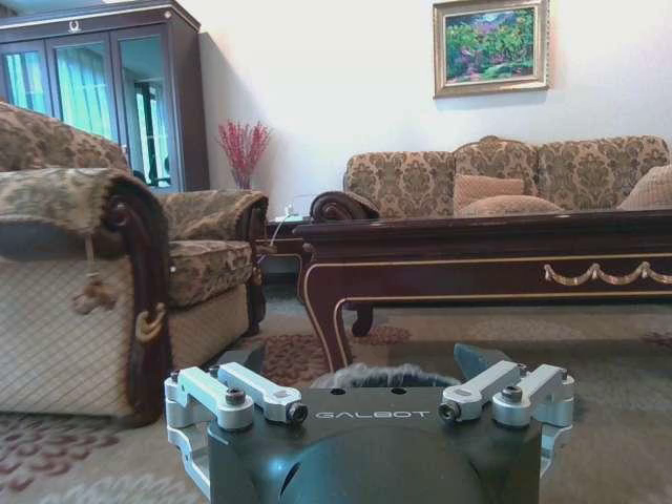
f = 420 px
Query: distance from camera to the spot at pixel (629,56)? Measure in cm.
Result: ~283.2 cm.
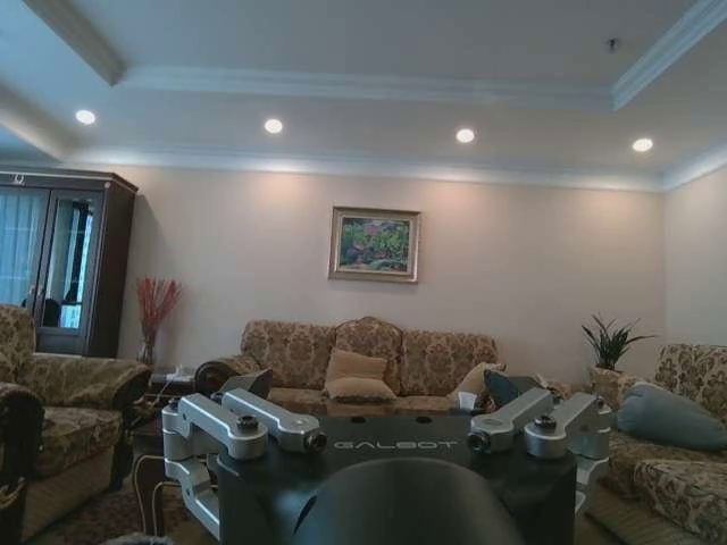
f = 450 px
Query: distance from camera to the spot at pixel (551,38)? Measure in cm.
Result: ~255.0 cm.
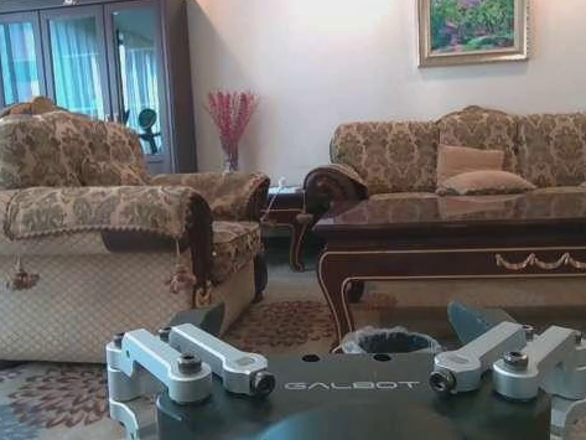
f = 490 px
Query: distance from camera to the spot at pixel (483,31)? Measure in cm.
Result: ~351.4 cm.
